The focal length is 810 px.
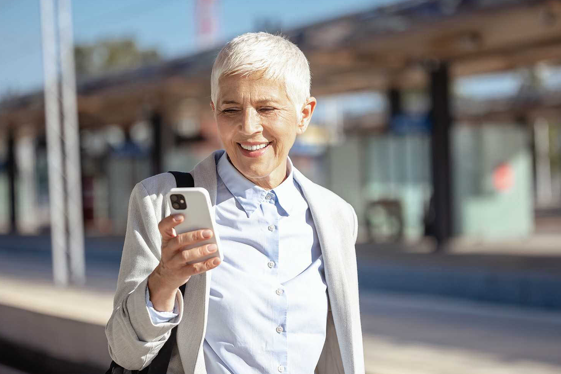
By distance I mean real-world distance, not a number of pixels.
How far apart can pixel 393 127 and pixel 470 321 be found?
1009 cm

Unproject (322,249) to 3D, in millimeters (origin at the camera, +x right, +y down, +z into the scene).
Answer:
(103, 154, 2004)

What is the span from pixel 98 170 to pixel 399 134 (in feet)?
61.0

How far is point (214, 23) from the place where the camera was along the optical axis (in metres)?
76.5

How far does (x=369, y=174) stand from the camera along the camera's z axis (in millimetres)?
21781

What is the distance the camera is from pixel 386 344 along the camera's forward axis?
7.54 metres

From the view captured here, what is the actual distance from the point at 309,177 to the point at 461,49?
827 cm

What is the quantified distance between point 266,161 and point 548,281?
944 cm

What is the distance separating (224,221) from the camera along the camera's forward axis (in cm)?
195

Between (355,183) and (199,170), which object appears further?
(355,183)

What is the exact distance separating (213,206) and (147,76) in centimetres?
1953

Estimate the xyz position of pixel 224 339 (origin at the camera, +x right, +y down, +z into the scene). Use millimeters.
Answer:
(-131, 354, 1886)

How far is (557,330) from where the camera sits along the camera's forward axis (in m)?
8.74

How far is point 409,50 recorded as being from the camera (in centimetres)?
1748

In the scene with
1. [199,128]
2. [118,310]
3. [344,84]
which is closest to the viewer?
[118,310]

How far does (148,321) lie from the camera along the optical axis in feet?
5.73

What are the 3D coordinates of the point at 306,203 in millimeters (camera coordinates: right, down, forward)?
(66, 43, 2065)

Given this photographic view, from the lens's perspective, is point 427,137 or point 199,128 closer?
point 427,137

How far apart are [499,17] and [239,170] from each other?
12.8 m

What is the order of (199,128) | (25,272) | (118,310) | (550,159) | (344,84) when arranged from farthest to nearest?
(550,159)
(199,128)
(344,84)
(25,272)
(118,310)

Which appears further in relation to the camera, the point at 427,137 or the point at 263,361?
the point at 427,137

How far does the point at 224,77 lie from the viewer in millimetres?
1906

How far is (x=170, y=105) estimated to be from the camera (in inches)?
1063
